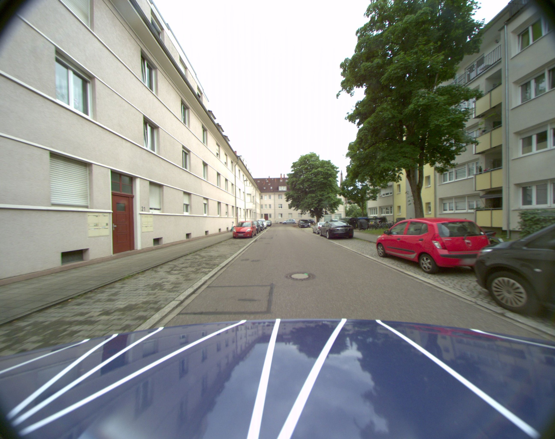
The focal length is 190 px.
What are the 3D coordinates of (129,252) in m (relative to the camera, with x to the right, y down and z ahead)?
(-6.35, 1.33, 8.30)

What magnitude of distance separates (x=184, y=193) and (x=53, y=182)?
295 inches

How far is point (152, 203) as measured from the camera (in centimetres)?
983

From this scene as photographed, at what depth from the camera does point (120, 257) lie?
781 cm

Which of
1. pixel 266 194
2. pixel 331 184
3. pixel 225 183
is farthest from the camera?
pixel 266 194

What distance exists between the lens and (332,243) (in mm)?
13535

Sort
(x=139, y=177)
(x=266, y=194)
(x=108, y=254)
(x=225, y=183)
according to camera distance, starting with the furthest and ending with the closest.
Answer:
(x=266, y=194) > (x=225, y=183) > (x=139, y=177) > (x=108, y=254)

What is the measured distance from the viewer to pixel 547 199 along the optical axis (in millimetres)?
9537

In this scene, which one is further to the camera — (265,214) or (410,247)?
(265,214)

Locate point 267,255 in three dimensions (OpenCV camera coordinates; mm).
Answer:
(-542, 1596, 9296)

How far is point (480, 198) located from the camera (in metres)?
14.3

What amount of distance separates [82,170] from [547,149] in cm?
1985

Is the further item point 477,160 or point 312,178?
point 312,178

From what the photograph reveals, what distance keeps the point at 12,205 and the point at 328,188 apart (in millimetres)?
42383

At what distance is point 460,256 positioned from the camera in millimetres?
4956

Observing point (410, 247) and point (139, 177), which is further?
point (139, 177)

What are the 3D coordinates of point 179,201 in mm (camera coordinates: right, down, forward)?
(-6186, -1270, 12191)

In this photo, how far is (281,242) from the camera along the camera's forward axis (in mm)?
13802

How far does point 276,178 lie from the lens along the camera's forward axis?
2659 inches

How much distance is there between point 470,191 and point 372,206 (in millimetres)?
16680

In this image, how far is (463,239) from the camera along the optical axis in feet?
17.1

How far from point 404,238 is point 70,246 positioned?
33.9ft

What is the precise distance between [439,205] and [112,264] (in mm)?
24745
